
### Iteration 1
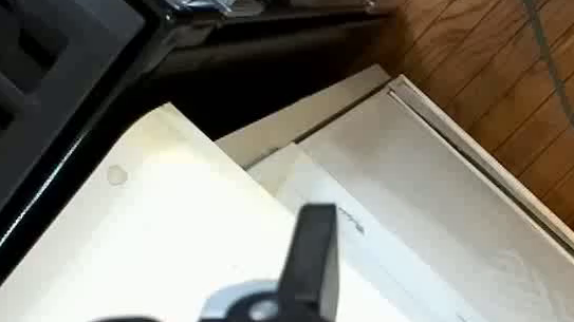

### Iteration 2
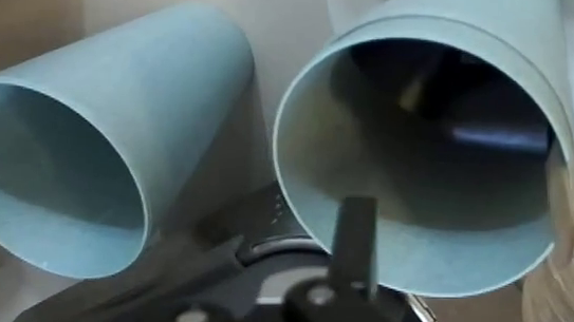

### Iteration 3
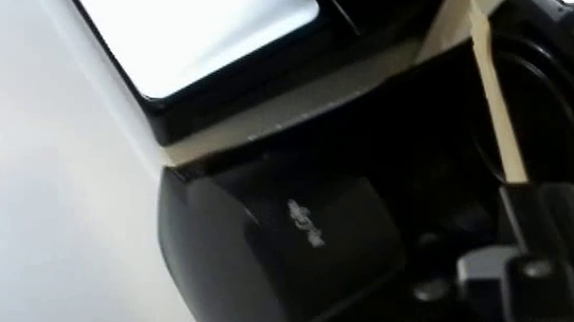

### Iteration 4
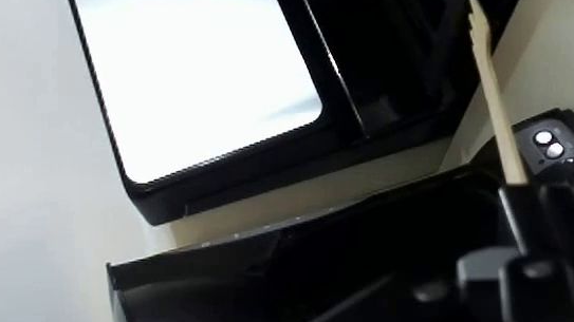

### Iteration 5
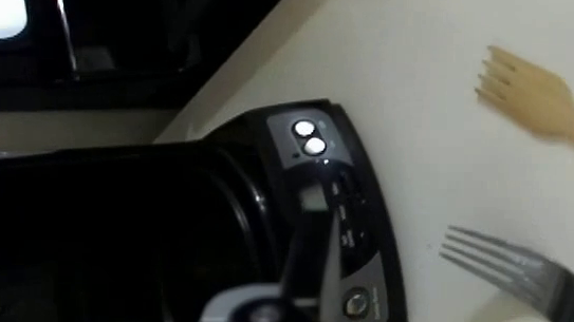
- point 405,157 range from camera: 40 cm
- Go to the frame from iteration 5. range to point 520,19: 33 cm
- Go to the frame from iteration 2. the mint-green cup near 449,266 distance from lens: 24 cm
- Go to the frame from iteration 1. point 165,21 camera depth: 44 cm
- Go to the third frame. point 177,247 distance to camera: 59 cm
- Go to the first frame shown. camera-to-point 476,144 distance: 123 cm
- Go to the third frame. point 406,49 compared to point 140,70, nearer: point 140,70
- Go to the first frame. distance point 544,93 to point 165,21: 99 cm
